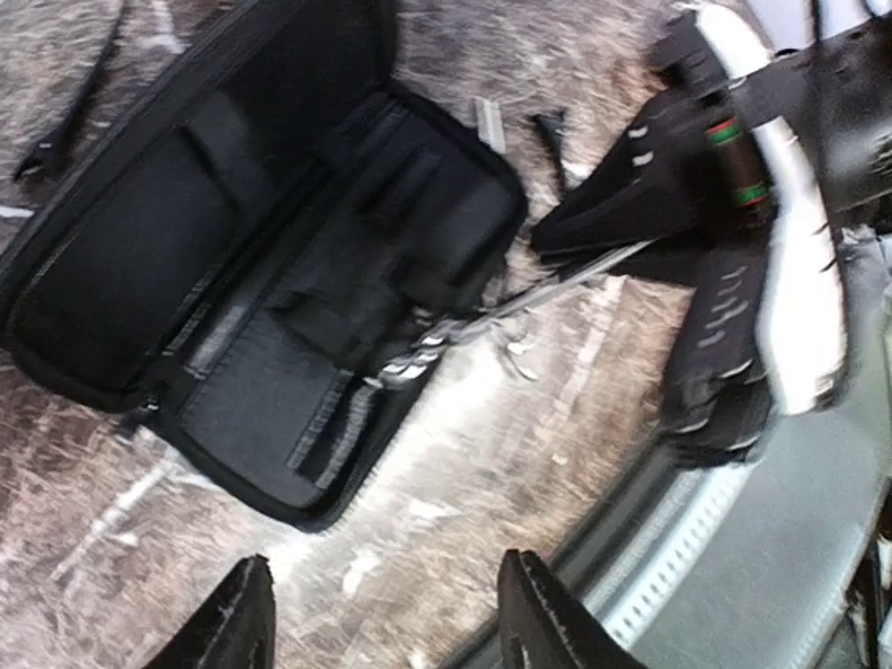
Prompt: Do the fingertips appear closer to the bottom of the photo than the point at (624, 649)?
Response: No.

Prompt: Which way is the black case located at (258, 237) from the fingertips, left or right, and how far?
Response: Roughly 5.8 cm left.

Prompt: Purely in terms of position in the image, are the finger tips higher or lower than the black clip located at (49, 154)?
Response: The finger tips are lower in the image.

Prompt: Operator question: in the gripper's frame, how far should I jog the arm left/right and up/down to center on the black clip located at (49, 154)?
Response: Move 16.1 cm left and 5.8 cm up.

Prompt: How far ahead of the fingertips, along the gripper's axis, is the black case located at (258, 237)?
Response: Roughly 17.1 cm ahead of the tips.

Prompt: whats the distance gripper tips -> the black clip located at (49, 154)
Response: Close to 23.8 cm.

